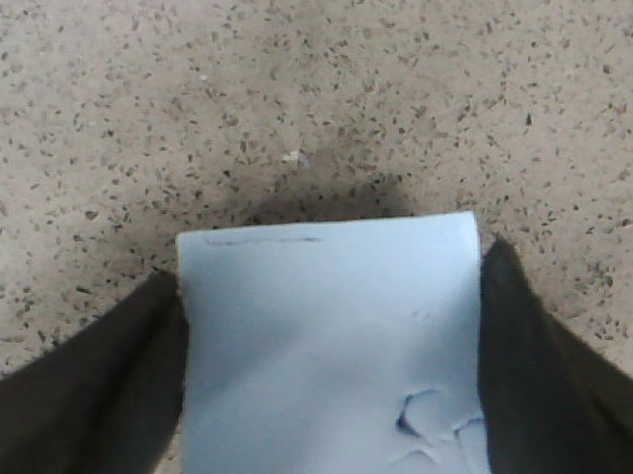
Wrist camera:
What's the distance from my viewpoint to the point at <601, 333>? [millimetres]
Looks like 179 millimeters.
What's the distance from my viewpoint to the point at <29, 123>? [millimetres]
Looks like 188 millimeters.
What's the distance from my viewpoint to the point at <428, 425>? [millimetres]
Looks like 120 millimeters.
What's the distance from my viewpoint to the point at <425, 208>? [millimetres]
Looks like 183 millimeters.
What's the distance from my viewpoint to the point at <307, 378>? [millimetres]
Looks like 120 millimeters.
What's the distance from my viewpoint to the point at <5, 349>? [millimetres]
Looks like 183 millimeters.
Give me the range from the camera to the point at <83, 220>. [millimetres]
Around 185 millimeters.
